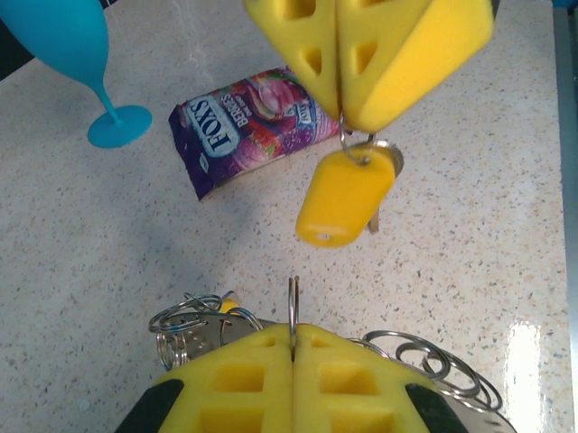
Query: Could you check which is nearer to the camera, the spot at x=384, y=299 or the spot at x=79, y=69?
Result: The spot at x=384, y=299
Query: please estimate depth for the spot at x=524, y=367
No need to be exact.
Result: Around 215mm
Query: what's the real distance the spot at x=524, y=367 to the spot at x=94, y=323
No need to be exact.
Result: Around 296mm
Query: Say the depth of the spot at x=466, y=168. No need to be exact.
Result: Around 315mm
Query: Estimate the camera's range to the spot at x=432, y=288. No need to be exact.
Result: Around 252mm
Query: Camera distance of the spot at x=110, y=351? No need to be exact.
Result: Around 248mm
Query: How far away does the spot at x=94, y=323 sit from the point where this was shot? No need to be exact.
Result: Around 262mm
